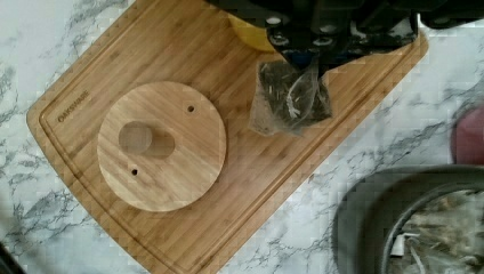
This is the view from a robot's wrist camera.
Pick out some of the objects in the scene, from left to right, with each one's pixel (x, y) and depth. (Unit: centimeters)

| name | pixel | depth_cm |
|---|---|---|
| round wooden lid | [161, 146] | 34.2 |
| wooden cutting board | [192, 42] | 42.1 |
| pink object | [467, 137] | 38.6 |

